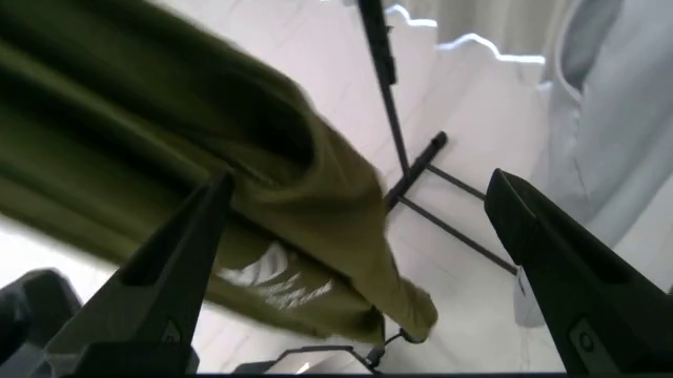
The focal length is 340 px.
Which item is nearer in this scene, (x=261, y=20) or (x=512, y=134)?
(x=512, y=134)

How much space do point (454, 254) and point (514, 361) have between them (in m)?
0.30

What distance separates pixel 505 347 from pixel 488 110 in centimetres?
75.5

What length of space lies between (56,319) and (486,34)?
1445 mm

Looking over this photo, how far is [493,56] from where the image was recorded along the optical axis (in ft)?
4.19

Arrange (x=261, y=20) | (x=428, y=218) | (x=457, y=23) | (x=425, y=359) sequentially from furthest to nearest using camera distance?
(x=261, y=20) > (x=457, y=23) > (x=428, y=218) > (x=425, y=359)

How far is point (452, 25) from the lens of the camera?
128.8 cm

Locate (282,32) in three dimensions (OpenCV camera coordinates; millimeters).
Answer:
(-266, -797, 1727)

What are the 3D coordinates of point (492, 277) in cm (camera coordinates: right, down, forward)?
(43.3, 24.6, 92.4)

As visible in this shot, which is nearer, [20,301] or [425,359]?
[20,301]

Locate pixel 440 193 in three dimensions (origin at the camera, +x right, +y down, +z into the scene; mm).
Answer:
(339, 18, 1089)

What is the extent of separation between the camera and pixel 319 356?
2.450 ft

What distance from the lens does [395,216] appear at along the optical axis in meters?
1.10

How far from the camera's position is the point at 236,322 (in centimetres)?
108.7

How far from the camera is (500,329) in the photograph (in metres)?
0.87

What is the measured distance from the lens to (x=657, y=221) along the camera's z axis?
2.854 feet

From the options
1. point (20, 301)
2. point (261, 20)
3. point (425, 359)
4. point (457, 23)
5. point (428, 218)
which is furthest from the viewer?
point (261, 20)

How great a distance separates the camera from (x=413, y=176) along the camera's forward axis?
111.9 cm

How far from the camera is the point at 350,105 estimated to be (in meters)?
1.38

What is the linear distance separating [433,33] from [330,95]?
50.2 cm

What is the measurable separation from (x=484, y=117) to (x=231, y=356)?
1.14 metres

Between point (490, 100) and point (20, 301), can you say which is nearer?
point (20, 301)

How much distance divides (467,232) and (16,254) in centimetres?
194.1
